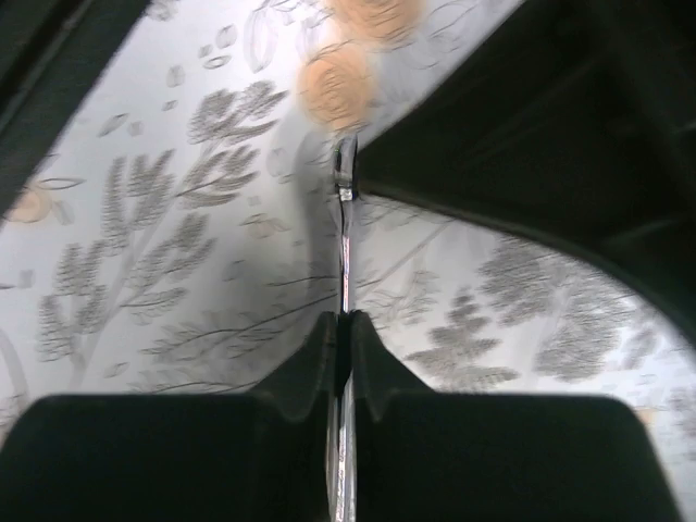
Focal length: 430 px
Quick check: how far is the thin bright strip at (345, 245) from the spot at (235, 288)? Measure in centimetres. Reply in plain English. Measured in 3D, the distance from the thin bright strip at (345, 245) to the spot at (235, 288) is 4.2 cm.
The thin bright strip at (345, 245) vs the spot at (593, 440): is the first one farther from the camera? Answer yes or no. Yes
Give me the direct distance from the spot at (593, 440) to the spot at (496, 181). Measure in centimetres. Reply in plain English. Measured point to point, the spot at (593, 440) and the spot at (496, 181) are 9.0 cm apart.
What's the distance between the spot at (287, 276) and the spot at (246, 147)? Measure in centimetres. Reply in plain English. The distance from the spot at (287, 276) to the spot at (246, 147) is 4.6 cm.
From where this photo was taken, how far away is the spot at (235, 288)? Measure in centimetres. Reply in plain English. Judging by eye, the spot at (235, 288) is 14.4 cm from the camera.
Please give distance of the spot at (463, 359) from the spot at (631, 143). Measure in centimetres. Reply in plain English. The direct distance between the spot at (463, 359) and the spot at (631, 143) works out to 11.3 cm.
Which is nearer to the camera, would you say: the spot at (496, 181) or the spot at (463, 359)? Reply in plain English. Of the spot at (496, 181) and the spot at (463, 359), the shallower in depth is the spot at (496, 181).
